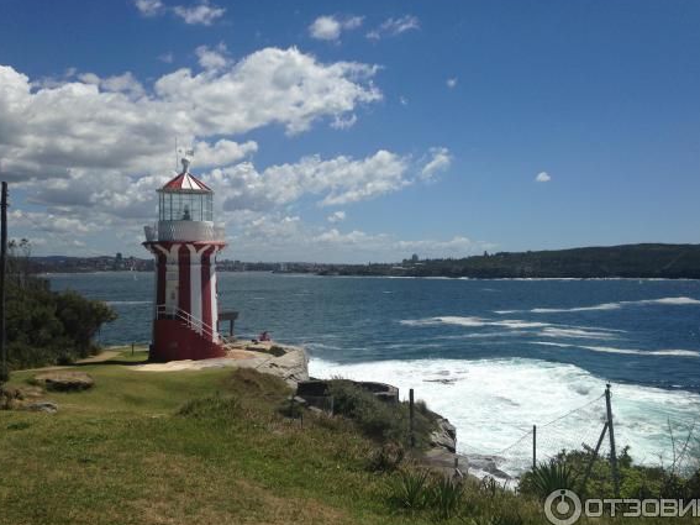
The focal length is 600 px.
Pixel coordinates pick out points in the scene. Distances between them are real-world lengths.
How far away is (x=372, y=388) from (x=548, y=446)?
6.14 meters

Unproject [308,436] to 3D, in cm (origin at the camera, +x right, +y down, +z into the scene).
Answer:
(-84, 347, 1201)

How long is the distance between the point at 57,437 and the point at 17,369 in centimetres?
1169

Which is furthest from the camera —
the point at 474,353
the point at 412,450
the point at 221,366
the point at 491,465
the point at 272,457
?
the point at 474,353

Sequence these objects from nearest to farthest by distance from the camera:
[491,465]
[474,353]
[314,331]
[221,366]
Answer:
[491,465] < [221,366] < [474,353] < [314,331]

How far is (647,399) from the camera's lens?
27852mm

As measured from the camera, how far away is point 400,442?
14457 millimetres

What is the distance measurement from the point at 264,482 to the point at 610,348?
138 ft

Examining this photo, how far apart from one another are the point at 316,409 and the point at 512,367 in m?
23.7

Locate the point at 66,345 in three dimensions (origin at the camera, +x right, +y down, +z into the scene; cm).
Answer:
(-1156, 338, 2468)

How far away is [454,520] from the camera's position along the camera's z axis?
802 cm

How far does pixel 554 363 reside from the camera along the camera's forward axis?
125 ft

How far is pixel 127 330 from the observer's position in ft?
193

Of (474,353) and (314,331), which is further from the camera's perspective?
(314,331)

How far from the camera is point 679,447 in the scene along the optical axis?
19.7 metres

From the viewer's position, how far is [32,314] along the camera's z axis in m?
24.1

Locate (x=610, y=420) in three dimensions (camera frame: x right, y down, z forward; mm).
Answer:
(3985, 2419, 9152)

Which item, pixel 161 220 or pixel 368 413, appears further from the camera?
pixel 161 220

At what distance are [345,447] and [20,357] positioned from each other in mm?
16245

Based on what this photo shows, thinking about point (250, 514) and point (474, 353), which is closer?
point (250, 514)

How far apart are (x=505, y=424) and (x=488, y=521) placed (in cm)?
1675

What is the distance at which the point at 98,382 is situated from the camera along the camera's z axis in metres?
17.9

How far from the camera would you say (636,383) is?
32020mm
